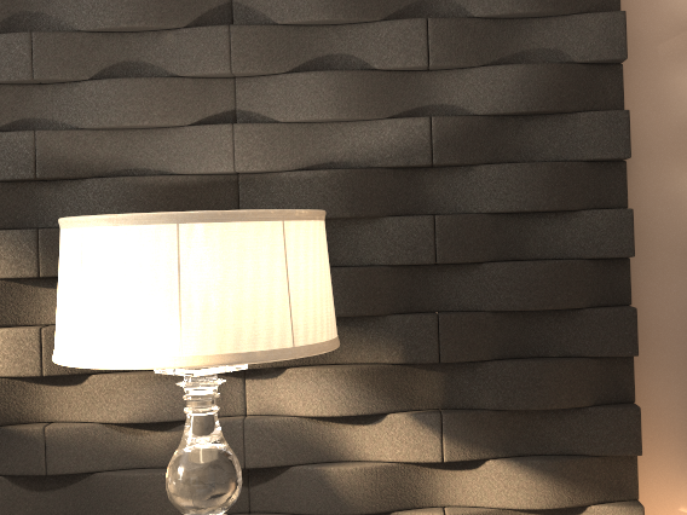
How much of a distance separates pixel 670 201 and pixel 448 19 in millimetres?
600

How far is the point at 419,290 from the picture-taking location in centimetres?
217

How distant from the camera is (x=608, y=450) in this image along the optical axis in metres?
2.13

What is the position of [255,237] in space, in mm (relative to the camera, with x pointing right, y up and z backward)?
(-130, 30, -1595)

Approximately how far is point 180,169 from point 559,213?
78 cm

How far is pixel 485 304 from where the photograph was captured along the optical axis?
215 cm

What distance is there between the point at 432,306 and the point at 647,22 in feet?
2.45

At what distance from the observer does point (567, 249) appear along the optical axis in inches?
84.4

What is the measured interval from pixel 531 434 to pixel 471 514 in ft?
0.66

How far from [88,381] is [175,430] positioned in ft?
0.67

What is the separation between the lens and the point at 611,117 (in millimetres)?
2111

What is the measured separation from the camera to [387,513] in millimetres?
2171

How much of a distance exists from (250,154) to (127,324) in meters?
0.67

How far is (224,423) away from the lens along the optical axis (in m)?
2.16

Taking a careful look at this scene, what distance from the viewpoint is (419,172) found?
217cm

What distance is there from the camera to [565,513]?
216 centimetres

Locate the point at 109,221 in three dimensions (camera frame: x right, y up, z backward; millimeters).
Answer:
(-345, 53, -1587)

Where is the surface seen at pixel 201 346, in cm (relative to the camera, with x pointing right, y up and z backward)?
(-21, -13, -156)
